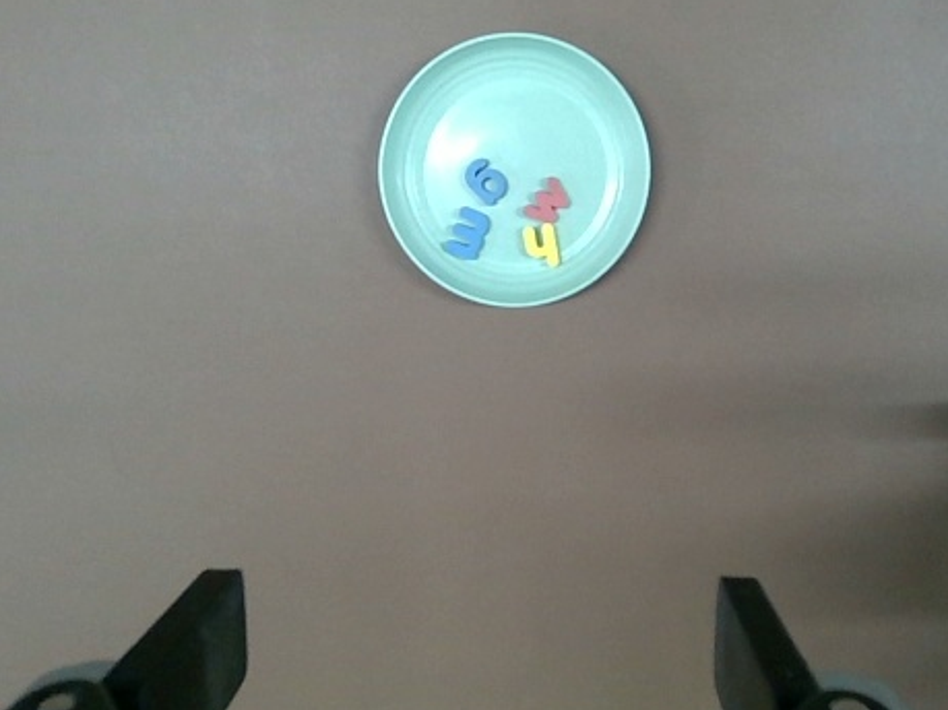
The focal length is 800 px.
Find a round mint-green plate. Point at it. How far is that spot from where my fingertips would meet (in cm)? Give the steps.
Where the fingertips would meet: pixel (482, 616), depth ~ 16.4 cm
Round mint-green plate: pixel (515, 118), depth ~ 59.8 cm
Ahead = object depth - fingertip depth = 59.8 - 16.4 = 43.4 cm
Right of the fingertips ~ -0.3 cm
Down from the fingertips ~ -20.8 cm
Straight-line distance = sqrt(ahead**2 + right**2 + down**2) = sqrt(43.4**2 + (-0.3)**2 + (-20.8)**2) = 48.1 cm
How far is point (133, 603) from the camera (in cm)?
66.6
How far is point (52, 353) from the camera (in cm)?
63.2
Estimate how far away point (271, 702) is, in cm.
68.1
